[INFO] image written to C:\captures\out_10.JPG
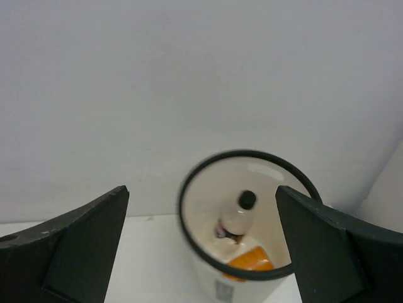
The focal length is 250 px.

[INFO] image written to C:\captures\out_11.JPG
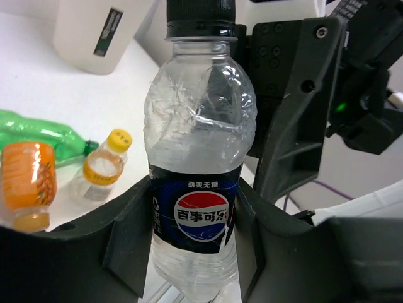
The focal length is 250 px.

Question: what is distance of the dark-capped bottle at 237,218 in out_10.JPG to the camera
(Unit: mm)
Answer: 431 mm

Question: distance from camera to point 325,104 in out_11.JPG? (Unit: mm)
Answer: 147 mm

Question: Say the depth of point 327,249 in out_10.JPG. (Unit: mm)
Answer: 88 mm

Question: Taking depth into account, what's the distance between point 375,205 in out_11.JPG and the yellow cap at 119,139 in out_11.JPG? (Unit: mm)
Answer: 425 mm

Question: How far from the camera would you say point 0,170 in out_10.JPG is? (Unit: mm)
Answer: 457 mm

